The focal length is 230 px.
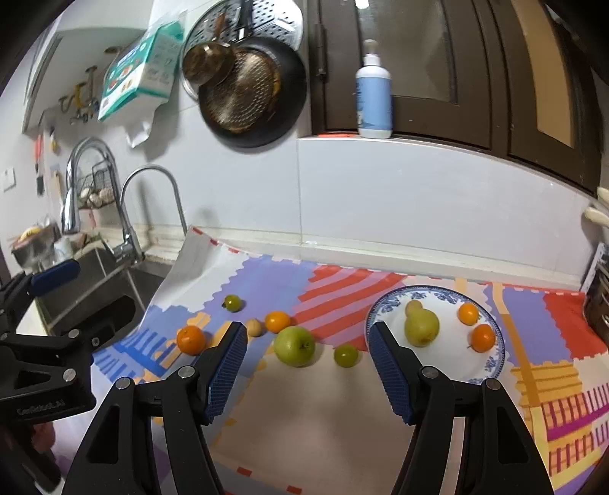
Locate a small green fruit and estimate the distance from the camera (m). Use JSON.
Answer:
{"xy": [346, 355], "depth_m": 0.255}

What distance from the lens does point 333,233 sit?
1.451 feet

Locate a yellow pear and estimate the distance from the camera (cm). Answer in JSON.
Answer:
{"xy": [420, 327], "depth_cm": 26.1}

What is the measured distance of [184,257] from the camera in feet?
1.400

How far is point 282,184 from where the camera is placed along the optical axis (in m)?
0.422

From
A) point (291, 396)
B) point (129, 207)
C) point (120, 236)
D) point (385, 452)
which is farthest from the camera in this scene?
point (120, 236)

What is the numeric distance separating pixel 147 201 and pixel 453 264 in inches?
31.15

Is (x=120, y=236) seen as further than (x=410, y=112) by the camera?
Yes

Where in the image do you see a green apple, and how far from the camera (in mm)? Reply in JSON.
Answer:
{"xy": [295, 346], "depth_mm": 251}

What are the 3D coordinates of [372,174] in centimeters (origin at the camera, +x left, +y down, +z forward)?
(-10.8, -14.7, 36.2)

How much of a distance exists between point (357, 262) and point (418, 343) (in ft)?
0.677

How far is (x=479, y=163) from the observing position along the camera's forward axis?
287 mm

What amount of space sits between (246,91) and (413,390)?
0.427 metres

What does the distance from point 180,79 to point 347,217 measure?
1.627ft

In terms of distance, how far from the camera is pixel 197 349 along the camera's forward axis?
270mm

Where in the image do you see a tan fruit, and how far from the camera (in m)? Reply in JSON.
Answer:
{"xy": [255, 327], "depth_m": 0.305}

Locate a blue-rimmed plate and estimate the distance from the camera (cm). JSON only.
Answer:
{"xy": [494, 355], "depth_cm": 22.7}

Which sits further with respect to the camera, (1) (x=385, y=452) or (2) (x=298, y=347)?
(2) (x=298, y=347)

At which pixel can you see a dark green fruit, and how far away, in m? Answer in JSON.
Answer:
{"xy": [232, 302], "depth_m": 0.349}

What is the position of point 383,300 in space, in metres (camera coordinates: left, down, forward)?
(-0.118, 0.060, 0.349)

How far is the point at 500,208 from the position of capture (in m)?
0.305

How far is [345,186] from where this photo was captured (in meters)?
0.390

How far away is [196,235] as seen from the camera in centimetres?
44.5
